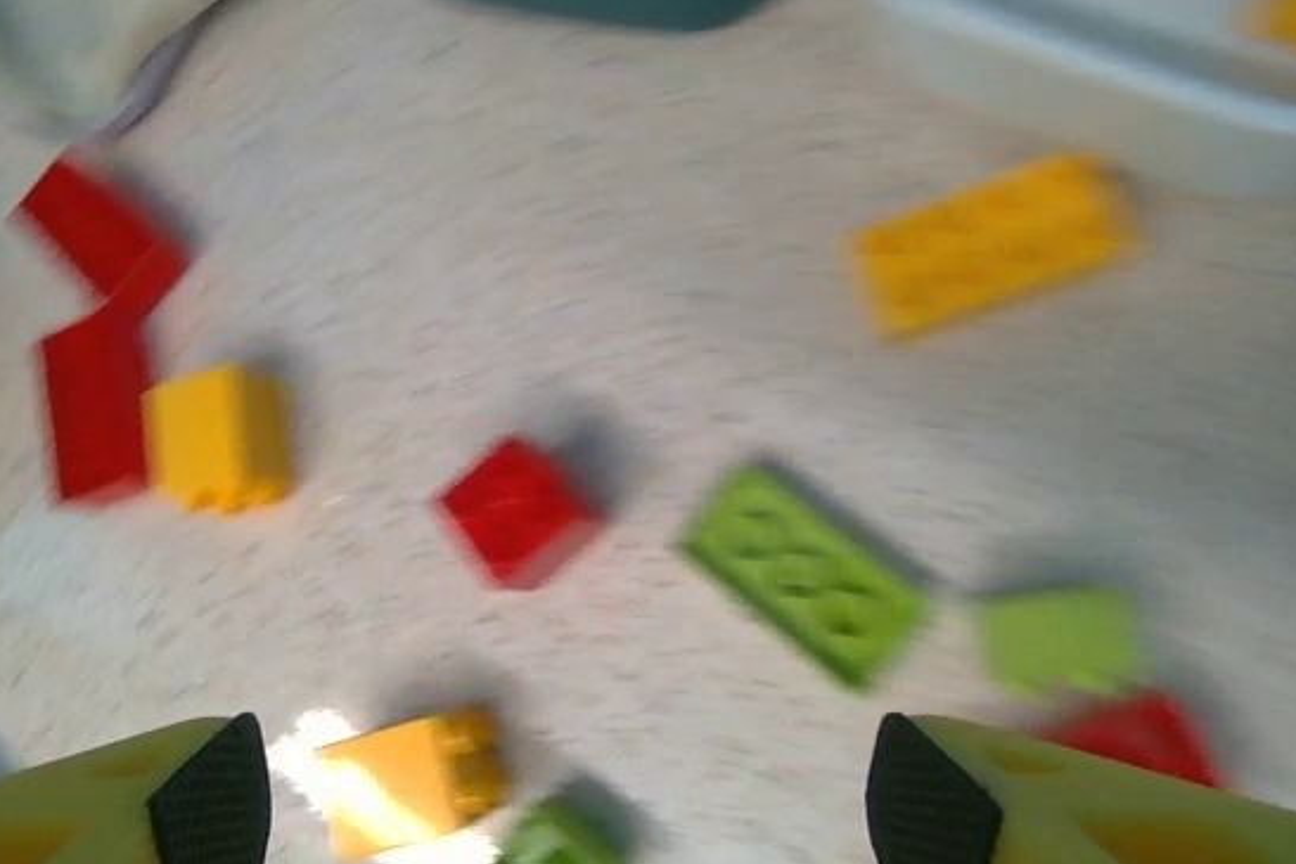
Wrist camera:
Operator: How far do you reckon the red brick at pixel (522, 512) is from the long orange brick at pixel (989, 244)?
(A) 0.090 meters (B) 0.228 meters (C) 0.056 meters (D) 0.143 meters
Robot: D
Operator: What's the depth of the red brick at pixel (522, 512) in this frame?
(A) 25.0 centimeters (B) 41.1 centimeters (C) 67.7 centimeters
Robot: A
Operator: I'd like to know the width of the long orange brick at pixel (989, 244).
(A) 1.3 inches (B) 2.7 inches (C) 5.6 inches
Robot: A
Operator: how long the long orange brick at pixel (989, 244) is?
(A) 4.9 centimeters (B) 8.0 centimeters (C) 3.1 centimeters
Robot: B
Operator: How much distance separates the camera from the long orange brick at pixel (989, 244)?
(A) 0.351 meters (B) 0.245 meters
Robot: B
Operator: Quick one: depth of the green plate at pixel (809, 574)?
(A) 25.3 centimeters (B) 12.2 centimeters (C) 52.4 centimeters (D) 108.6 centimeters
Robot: A
